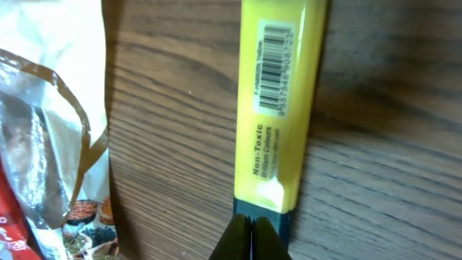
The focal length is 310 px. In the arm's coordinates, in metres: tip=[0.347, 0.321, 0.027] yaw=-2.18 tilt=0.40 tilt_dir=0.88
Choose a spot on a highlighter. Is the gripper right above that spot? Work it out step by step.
Highlighter: pixel (285, 1)
Where the gripper would land: (275, 194)
Offset right in the image ≈ 0.000 m
Offset up in the image ≈ 0.066 m
Image right, in the arm's axes = (cos(yaw), sin(yaw)) = (cos(-2.18), sin(-2.18)) = (-0.572, -0.820)
Image up, in the arm's axes = (-sin(yaw), cos(yaw)) = (0.820, -0.572)
Move = offset right · image right + offset up · image up = 0.000 · (-0.572, -0.820) + 0.066 · (0.820, -0.572) = (0.054, -0.038) m
New position = tip + move = (0.347, 0.321) + (0.054, -0.038) = (0.401, 0.283) m
Distance to move = √(0.054² + (-0.038)²) = 0.066 m
Lined up (within 0.02 m)? 0.066 ≥ 0.02, so no
